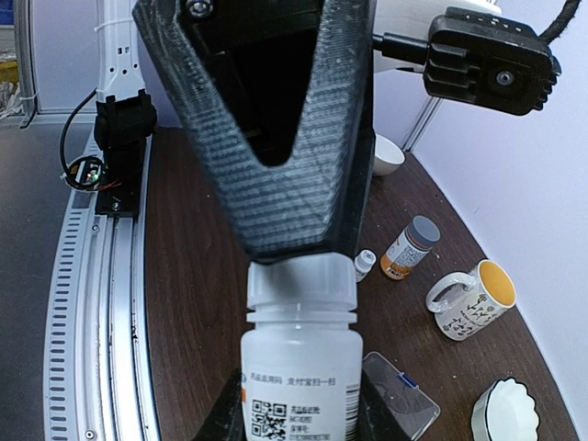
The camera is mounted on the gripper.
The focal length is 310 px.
For this image, is point (406, 300) less than 100 centimeters away from the camera? Yes or no? Yes
Tell me how far into the scene point (486, 400) sits, measured from the camera. I need it in cm. Digits only. 33.6
What's the depth to point (60, 60)? I need it in cm. Digits only. 43.8
When you look at this photo, can you tell me which of the two, point (470, 256) or point (437, 150), is positioned farther away from the camera that took it? point (437, 150)
Point (486, 400) is how far from point (406, 300)? I need it in cm. Digits only. 20.9
farther from camera: point (222, 288) or point (497, 208)? point (497, 208)
Between point (60, 60) and point (470, 256), how far is it? I need it in cm. Digits only. 96.7
